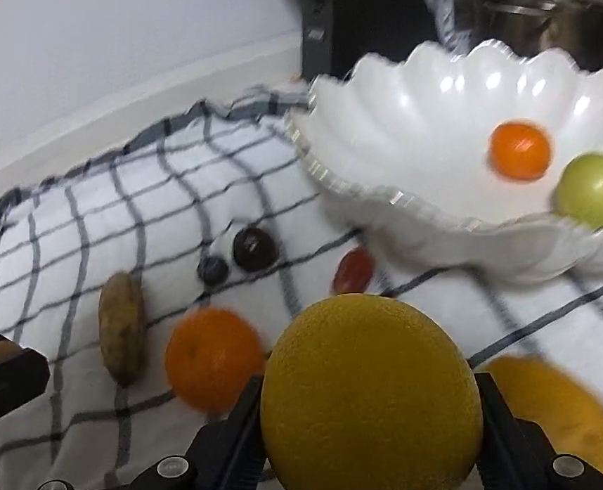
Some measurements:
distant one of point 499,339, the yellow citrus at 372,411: point 499,339
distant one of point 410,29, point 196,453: point 410,29
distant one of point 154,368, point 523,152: point 523,152
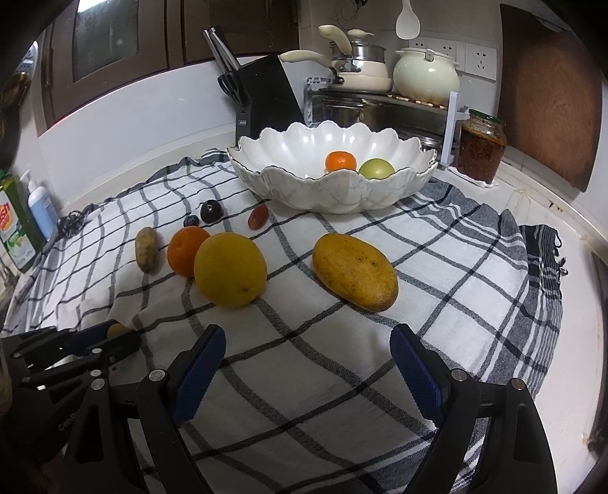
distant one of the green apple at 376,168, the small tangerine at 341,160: small tangerine
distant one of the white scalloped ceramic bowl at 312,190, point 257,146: point 257,146
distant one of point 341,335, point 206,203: point 206,203
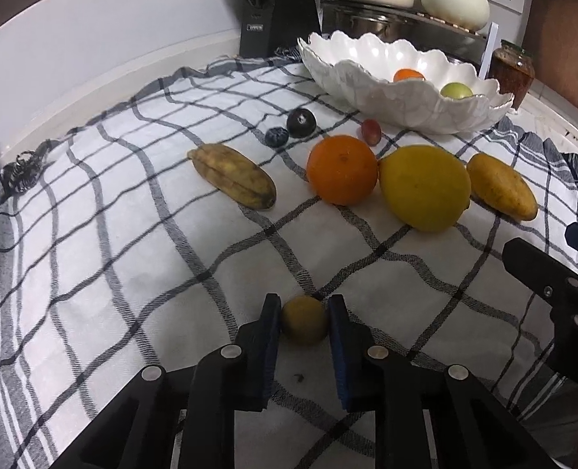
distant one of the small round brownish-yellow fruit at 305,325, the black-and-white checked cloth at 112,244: black-and-white checked cloth
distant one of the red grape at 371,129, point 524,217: red grape at 371,129
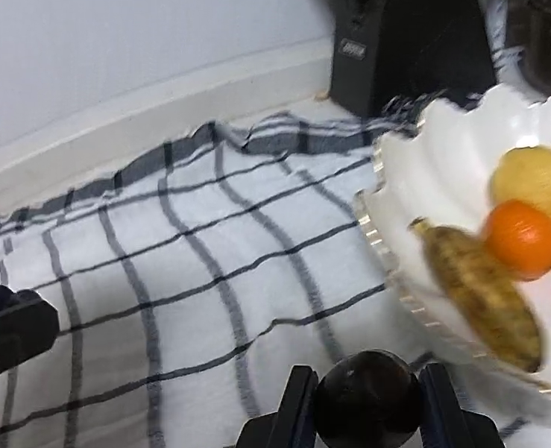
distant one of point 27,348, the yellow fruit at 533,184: yellow fruit at 533,184
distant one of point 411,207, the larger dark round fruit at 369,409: point 411,207
